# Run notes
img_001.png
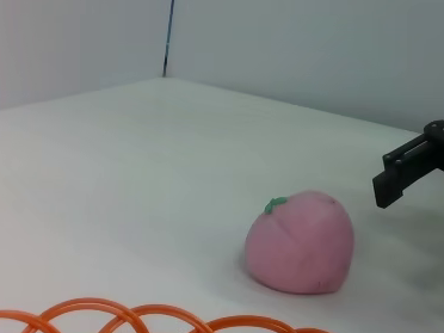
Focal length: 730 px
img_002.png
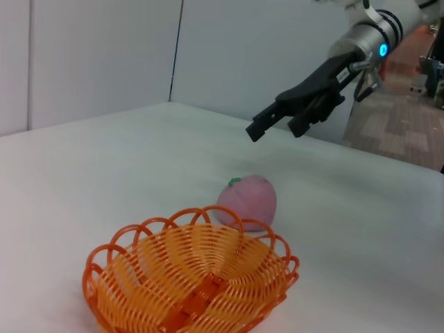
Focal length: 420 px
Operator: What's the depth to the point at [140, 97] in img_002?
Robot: Around 79.2 centimeters.
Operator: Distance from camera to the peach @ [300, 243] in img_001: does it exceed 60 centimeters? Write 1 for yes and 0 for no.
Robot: 0
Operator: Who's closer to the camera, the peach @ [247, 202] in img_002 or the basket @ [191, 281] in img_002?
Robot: The basket.
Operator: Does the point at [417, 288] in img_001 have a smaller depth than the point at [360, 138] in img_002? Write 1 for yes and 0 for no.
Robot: 1
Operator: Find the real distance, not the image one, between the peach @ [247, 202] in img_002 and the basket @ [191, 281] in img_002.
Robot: Around 11.1 centimeters.
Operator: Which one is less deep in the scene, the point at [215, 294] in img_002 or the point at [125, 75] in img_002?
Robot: The point at [215, 294] in img_002.
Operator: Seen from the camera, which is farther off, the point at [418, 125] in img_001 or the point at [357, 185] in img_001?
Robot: The point at [418, 125] in img_001.
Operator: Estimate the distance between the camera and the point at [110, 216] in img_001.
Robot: Around 46.3 centimeters.
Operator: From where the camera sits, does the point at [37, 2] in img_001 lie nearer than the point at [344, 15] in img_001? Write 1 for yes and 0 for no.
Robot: 1
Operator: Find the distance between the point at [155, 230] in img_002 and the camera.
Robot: Around 39.2 centimeters.
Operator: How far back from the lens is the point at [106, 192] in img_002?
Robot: Around 44.7 centimeters.
